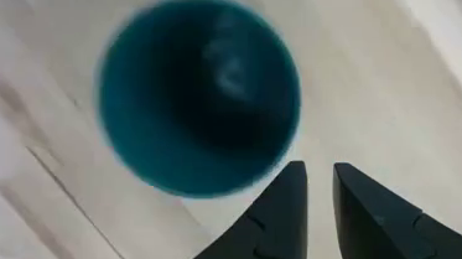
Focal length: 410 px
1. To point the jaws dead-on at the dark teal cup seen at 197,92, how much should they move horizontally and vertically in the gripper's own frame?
71 mm left, 26 mm down.
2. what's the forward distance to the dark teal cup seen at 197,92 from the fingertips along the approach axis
About 153 mm.
